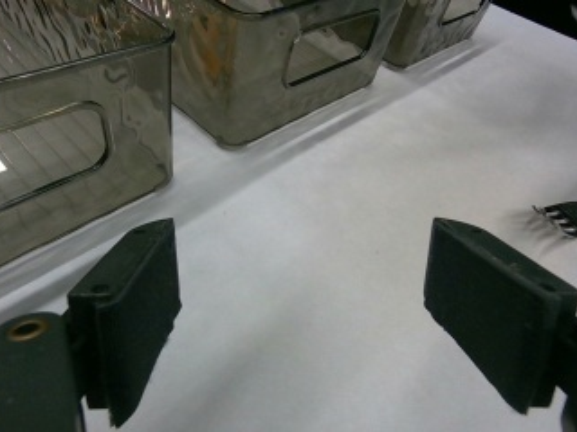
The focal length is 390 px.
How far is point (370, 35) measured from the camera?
0.257m

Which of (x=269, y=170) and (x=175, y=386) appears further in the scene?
(x=269, y=170)

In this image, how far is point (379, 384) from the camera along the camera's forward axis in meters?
0.152

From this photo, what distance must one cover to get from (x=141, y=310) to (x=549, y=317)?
0.234 feet

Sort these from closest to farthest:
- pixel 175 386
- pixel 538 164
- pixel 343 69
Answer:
pixel 175 386, pixel 343 69, pixel 538 164

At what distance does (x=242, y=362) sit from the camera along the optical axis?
14.6 cm

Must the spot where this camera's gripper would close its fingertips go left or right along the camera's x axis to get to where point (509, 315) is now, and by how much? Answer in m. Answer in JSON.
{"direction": "right", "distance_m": 0.036}

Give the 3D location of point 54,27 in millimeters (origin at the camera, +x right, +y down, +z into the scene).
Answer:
(-134, -108, 217)

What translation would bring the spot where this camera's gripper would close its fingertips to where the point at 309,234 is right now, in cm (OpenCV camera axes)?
(0.5, 0.2, 8.0)

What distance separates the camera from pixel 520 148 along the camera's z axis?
0.942 ft

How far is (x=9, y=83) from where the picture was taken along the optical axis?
0.109 m

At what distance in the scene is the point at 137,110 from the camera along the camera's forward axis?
151 mm

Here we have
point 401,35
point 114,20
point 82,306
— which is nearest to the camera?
point 82,306

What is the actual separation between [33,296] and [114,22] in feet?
0.399

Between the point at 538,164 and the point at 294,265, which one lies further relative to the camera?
the point at 538,164

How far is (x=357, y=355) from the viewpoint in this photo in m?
0.158

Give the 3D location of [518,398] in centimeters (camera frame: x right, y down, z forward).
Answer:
(4.3, 3.4, 7.4)

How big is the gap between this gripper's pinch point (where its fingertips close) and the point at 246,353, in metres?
0.061

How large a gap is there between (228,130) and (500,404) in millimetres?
178

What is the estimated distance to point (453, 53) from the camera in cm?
37.6

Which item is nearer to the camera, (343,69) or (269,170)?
(269,170)

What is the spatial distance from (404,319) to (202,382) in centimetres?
9.0

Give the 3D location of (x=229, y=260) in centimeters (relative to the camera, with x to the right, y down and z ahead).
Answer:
(-2.6, 2.0, 17.5)

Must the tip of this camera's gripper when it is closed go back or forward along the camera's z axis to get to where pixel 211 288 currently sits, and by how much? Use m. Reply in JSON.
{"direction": "forward", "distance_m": 0.050}

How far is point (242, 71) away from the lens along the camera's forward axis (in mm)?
187

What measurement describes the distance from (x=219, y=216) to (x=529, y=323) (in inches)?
5.66

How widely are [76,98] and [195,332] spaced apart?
9.4 cm
